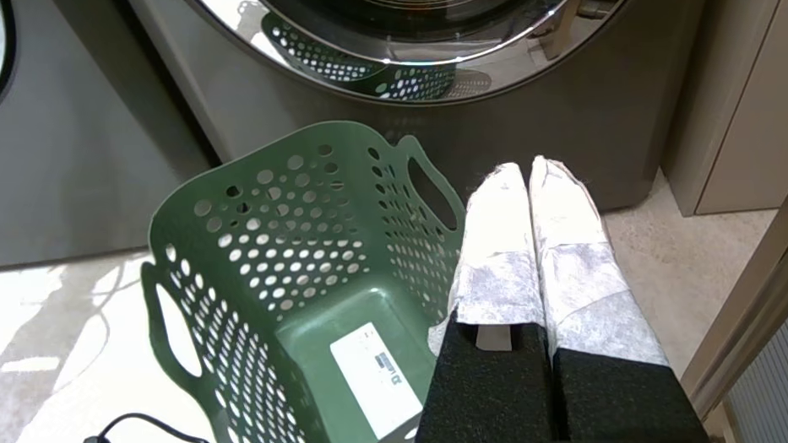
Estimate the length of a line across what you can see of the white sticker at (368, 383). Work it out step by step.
Physical size ≈ 6.9 cm
Edges: (352, 393), (398, 366)
Apparent size = √((398 − 352)² + (393 − 366)²) = 53 px
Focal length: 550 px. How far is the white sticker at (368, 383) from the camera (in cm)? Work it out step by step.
Depth = focal length × physical size ÷ apparent size = 550 × 6.9 ÷ 53 = 71.6 cm
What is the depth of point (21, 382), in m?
0.775
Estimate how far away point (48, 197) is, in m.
0.789
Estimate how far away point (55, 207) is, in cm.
80.6
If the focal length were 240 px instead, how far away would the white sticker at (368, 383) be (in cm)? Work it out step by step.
Depth = focal length × physical size ÷ apparent size = 240 × 6.9 ÷ 53 = 31.2 cm
